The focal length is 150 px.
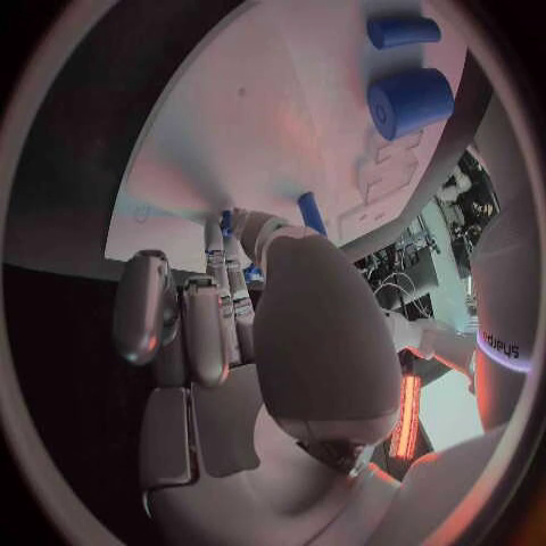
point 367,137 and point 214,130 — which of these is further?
point 367,137

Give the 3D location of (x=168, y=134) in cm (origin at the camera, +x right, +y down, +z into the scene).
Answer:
(-5.8, -6.4, 6.4)

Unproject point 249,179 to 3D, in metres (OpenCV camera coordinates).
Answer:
(-0.015, -0.060, 0.115)

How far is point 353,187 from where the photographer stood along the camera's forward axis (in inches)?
6.10

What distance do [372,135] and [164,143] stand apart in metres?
0.160

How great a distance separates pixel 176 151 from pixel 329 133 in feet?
0.352

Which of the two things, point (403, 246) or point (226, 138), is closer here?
point (226, 138)

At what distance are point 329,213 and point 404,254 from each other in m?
1.507

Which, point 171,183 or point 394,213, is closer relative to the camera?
point 171,183

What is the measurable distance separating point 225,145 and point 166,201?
0.205ft

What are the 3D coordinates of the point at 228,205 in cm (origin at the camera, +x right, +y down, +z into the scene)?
(-3.8, -4.9, 13.4)

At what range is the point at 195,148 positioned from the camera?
0.078 meters

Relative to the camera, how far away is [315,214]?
0.126 meters

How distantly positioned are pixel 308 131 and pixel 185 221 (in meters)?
0.123

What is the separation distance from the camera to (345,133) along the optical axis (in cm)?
9.3

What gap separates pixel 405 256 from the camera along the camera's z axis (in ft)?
3.595

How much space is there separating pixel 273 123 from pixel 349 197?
5.38 inches

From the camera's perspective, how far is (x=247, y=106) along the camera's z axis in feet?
0.217

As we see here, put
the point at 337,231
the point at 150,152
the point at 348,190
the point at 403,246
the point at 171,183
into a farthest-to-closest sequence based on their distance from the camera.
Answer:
the point at 403,246, the point at 337,231, the point at 348,190, the point at 171,183, the point at 150,152

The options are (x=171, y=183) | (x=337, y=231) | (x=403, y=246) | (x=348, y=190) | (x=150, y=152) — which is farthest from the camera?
(x=403, y=246)

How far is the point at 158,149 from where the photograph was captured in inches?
2.68

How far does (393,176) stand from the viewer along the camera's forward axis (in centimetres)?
12.4

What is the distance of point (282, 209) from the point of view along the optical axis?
16.3 centimetres
